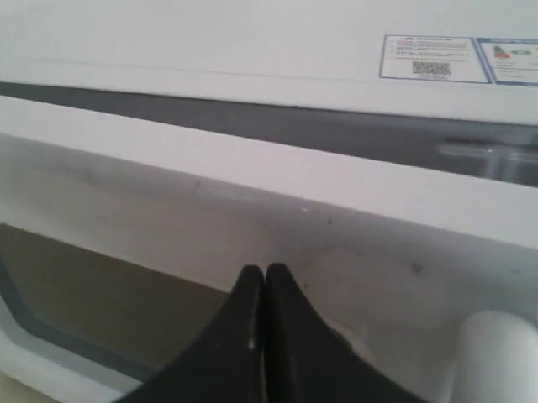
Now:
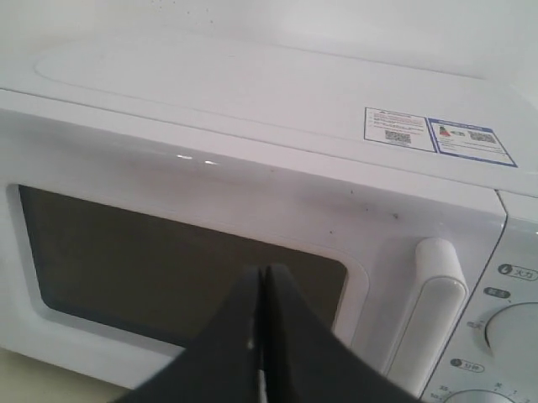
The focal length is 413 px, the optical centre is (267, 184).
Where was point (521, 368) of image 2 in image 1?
out of view
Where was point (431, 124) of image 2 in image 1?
[481, 45]
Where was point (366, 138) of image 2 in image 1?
[383, 75]
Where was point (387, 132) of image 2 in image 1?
[416, 63]
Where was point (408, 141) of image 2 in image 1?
[447, 72]
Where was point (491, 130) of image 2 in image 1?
out of view
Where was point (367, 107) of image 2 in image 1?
[388, 35]
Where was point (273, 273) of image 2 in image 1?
on the gripper
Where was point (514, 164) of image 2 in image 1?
out of view
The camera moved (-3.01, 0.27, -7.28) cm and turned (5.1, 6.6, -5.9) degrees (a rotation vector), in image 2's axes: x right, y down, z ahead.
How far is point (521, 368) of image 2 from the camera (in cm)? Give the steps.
Match in image 1: out of view, so can't triangulate
Depth ≈ 22.9 cm
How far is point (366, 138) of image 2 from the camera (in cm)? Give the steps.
Match in image 1: (383, 75)
Lens distortion: small
Without the rotation = (383, 75) rotated by (-5.1, -6.6, 5.9) degrees = (340, 125)
Parallax in x = 340 - 366 = -26 px
Pixels from centre = 340 - 267 = 73 px
Depth = (focal length × move right - pixels from centre × move ahead) / parallax = (413 × (-3.01) - 73 × (-7.28)) / (-26) = (-1243.13 - (-531.44)) / (-26) = -711.69 / (-26) = 27.4 cm
